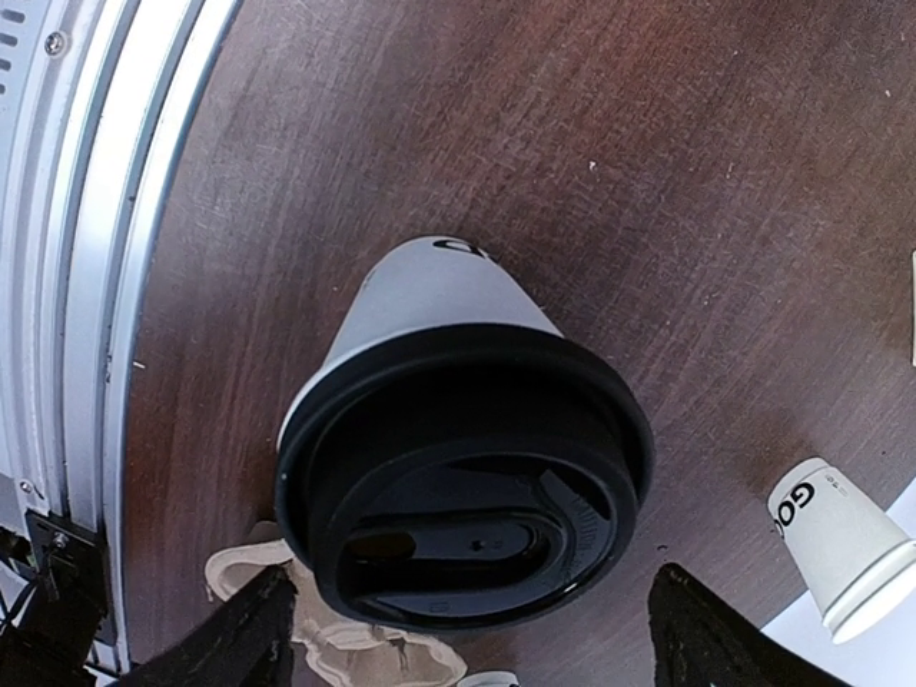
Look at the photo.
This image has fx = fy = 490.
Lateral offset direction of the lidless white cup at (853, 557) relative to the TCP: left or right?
For alignment with the lidless white cup at (853, 557), the direction of travel is right.
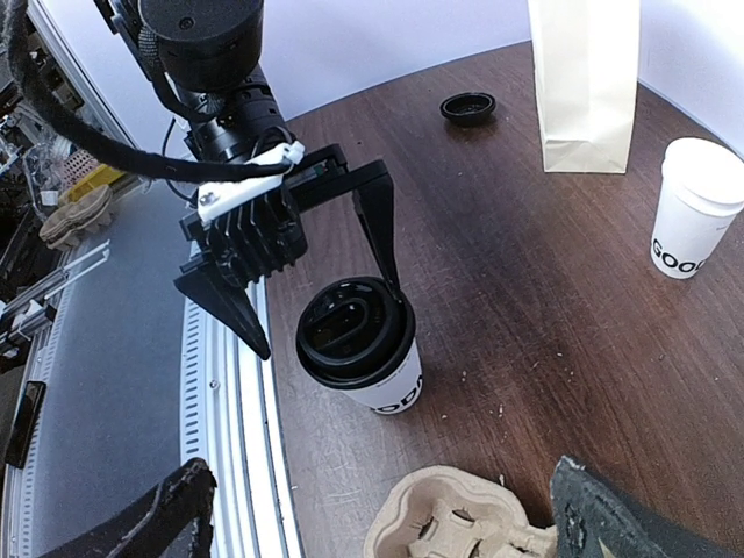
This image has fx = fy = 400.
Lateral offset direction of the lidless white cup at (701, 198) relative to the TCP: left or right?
For alignment with the lidless white cup at (701, 198), the direction of travel is right.
